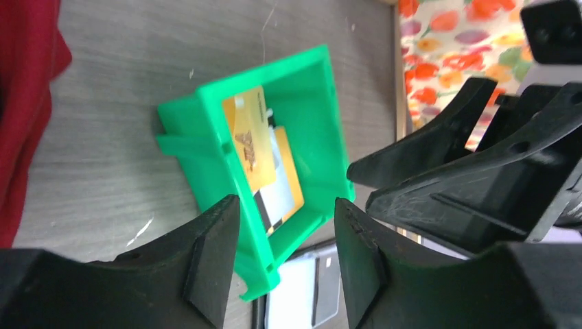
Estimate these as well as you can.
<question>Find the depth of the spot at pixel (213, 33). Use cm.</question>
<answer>~23.7 cm</answer>
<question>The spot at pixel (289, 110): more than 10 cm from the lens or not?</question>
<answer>Yep</answer>
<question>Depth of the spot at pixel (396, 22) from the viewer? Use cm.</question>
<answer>~49.6 cm</answer>
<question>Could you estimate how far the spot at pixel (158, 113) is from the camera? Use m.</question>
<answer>~0.209 m</answer>
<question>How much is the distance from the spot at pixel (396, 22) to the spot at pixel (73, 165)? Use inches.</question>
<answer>~19.9 in</answer>
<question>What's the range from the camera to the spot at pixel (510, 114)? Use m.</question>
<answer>~0.186 m</answer>
